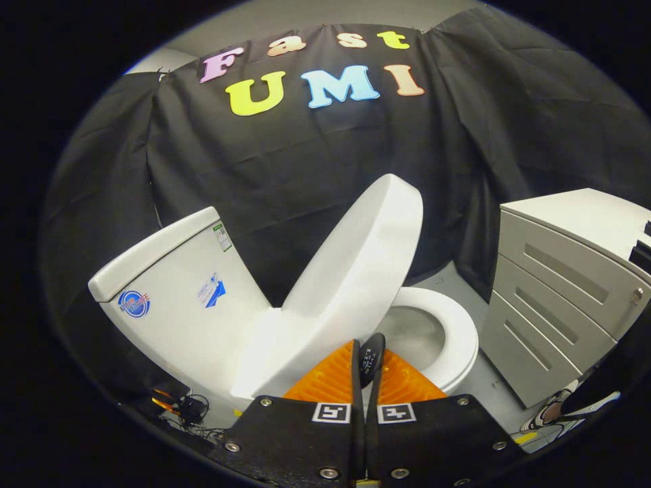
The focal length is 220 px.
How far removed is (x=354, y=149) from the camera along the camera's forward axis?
2.916 ft

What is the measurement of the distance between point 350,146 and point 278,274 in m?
0.748

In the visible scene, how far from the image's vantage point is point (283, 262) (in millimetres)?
1030

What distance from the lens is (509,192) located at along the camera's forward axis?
2.226 ft

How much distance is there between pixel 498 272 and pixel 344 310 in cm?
43.7

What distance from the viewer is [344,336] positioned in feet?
0.435

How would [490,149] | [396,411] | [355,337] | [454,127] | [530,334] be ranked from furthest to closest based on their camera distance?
[454,127]
[490,149]
[530,334]
[355,337]
[396,411]

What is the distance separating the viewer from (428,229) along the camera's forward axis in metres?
0.997

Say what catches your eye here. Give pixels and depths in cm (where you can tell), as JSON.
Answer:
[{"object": "grey drawer cabinet", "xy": [567, 284]}, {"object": "white ceramic cistern", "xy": [179, 291], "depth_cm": 27.9}, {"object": "white plastic toilet lid", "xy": [356, 271]}]

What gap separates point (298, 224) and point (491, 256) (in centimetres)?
93.7

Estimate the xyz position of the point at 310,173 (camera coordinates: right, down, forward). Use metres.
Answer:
(-0.073, -0.349, 0.918)

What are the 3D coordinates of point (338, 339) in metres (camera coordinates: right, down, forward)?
(0.006, 0.071, 0.133)

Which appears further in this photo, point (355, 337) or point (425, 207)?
point (425, 207)

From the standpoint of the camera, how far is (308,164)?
909mm

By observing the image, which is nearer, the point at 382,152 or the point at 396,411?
the point at 396,411

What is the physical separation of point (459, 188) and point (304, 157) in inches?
29.49

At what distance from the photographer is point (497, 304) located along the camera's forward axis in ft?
1.289

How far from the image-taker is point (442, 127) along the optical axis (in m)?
0.851
